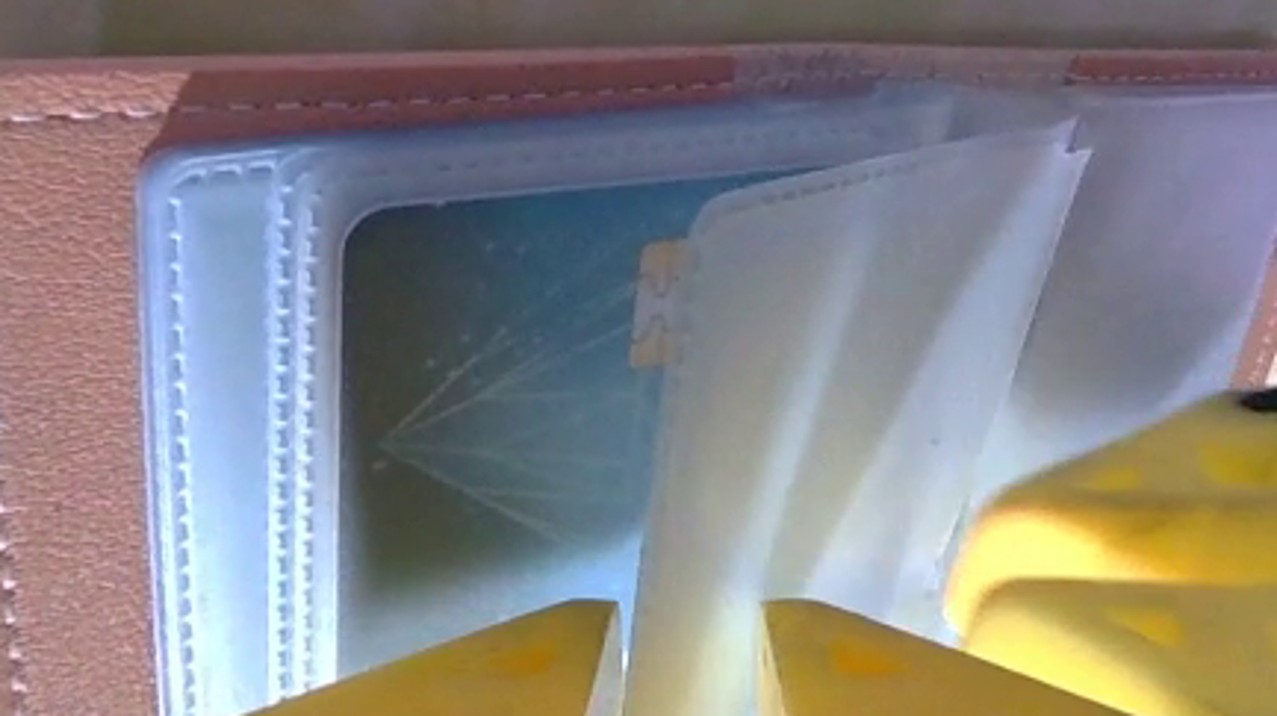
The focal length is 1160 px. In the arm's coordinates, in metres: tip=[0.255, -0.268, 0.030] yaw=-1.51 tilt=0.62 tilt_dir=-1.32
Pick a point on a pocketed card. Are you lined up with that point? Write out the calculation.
Pocketed card: at (505, 372)
Spot straight below the gripper: (635, 532)
Error right in the picture ≈ -0.011 m
Error up in the picture ≈ 0.019 m
Picture right, in the arm's axes = (cos(yaw), sin(yaw)) = (cos(-1.51), sin(-1.51)) = (0.061, -0.998)
Picture up, in the arm's axes = (-sin(yaw), cos(yaw)) = (0.998, 0.061)
Move = error right · picture right + error up · picture up = -0.011 · (0.061, -0.998) + 0.019 · (0.998, 0.061) = (0.018, 0.012) m
Target = tip + move = (0.255, -0.268) + (0.018, 0.012) = (0.273, -0.256) m
Length of the move = √(0.018² + 0.012²) = 0.022 m
Lined up (within 0.02 m)? 0.022 ≥ 0.02, so no
